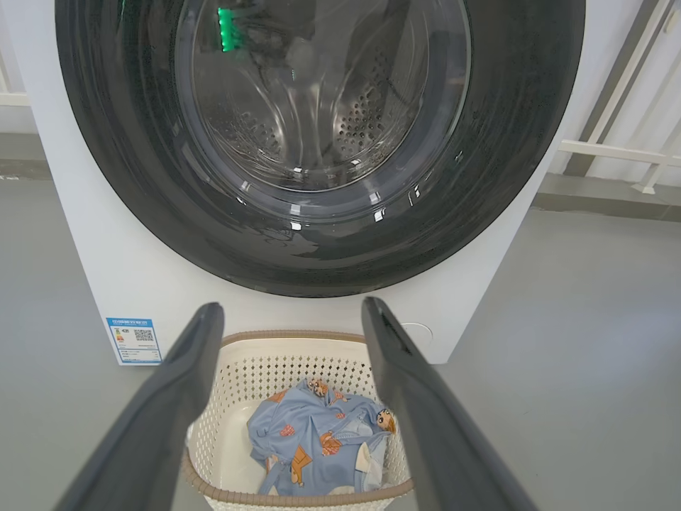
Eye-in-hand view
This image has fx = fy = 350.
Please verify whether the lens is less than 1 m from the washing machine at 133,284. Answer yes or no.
Yes.
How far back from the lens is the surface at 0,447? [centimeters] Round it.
Roughly 42 cm.
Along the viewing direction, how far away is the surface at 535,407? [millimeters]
Roughly 631 mm.
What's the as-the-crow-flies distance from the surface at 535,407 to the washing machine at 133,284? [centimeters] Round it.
Roughly 67 cm.
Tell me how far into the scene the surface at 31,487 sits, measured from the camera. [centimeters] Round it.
Roughly 39 cm.
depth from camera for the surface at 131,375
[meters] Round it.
Roughly 0.54 m.
